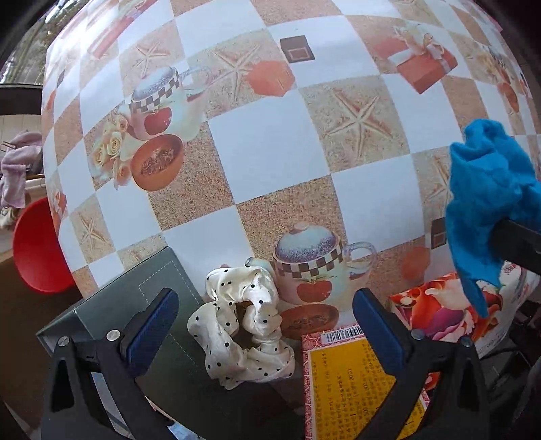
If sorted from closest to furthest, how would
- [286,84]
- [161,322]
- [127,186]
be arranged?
1. [161,322]
2. [286,84]
3. [127,186]

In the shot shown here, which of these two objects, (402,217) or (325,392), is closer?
(325,392)

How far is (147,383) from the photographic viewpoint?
2.94 inches

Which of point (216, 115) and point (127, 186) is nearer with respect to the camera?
point (216, 115)

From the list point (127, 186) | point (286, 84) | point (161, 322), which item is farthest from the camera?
point (127, 186)

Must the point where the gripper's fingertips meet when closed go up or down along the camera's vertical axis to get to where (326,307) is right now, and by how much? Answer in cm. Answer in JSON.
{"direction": "down", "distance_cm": 2.6}

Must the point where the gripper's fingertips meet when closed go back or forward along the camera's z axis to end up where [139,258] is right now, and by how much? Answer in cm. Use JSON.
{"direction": "forward", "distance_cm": 3.1}

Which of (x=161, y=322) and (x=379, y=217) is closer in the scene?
(x=161, y=322)

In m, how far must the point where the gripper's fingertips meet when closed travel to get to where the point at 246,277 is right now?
0.014

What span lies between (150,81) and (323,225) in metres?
0.179

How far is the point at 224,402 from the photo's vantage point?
0.115 metres

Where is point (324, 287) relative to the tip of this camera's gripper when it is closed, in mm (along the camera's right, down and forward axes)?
(45, 7, 18)

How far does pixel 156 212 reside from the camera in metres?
0.148

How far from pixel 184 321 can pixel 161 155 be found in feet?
0.401

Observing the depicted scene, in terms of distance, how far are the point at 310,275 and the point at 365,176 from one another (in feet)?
0.262

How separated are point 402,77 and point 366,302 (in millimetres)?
160

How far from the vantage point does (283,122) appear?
0.121 m

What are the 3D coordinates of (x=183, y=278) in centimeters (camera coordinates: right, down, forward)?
(-6.5, 3.7, 15.3)

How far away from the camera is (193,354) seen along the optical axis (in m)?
0.118

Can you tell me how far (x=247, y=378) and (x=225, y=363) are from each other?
2.5 centimetres

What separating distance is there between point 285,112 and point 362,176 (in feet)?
0.214

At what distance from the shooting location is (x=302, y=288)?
151 mm

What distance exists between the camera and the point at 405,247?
13.3 cm

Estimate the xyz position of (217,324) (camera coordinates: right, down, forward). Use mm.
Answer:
(-27, 53, 109)

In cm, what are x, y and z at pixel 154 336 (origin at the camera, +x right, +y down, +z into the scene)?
(-5.0, 4.7, 7.5)

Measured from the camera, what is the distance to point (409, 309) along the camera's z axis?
11.5 cm

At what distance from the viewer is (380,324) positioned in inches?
2.92
